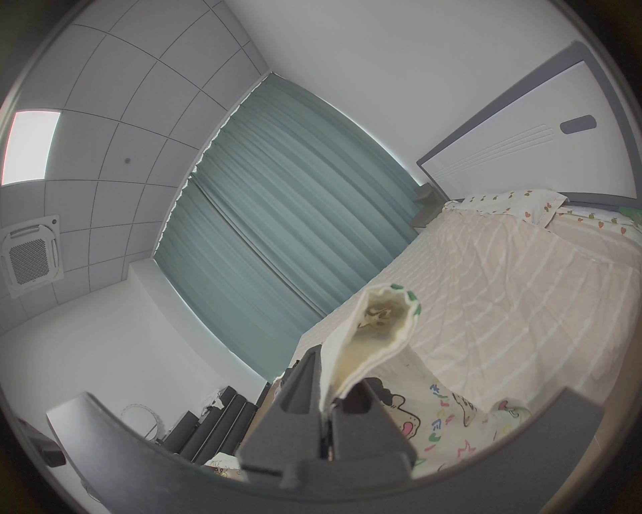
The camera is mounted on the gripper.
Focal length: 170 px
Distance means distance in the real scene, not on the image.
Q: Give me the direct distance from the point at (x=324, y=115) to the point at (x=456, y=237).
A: About 1.72 metres.
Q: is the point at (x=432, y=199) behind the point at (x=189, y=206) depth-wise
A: No.
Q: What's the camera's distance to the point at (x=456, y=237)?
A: About 0.71 metres.
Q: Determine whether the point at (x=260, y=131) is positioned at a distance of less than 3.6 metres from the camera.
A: Yes.
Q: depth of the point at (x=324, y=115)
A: About 1.51 metres.
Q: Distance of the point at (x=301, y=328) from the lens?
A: About 2.06 metres.
